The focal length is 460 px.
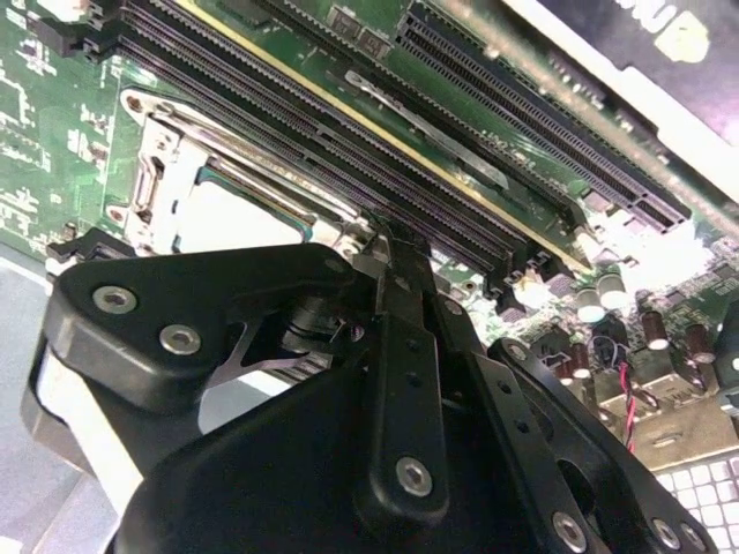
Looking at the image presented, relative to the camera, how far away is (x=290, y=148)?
0.456 ft

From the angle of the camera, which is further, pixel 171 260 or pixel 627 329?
pixel 627 329

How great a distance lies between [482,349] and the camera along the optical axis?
11.4cm

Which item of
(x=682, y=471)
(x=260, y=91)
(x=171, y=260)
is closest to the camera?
(x=171, y=260)

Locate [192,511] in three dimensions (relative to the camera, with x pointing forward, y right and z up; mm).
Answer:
(52, -20, -27)

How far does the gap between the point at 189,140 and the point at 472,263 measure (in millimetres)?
99

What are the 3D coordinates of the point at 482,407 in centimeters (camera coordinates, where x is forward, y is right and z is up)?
(8.6, 2.2, -2.5)

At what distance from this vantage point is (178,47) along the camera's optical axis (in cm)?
12.3

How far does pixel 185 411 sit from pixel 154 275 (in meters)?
0.026

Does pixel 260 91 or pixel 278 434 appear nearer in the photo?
pixel 278 434

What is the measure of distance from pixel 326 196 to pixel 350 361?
0.072 meters

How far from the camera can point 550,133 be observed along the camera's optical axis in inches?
4.39

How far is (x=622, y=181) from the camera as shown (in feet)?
0.379

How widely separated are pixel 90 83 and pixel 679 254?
189 mm

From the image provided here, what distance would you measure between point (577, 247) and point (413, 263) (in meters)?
0.045

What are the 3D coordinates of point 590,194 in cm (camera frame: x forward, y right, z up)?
(13.0, 6.4, 2.3)

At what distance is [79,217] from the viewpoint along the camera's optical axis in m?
0.187

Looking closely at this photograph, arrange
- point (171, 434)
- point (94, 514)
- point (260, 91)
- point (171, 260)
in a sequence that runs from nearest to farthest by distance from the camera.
point (171, 434)
point (171, 260)
point (260, 91)
point (94, 514)

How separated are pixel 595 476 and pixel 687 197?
6.4cm

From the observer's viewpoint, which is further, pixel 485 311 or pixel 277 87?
pixel 485 311

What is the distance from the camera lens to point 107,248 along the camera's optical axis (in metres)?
0.192

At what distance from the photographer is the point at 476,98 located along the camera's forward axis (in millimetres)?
110

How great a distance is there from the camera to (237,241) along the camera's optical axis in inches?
6.54
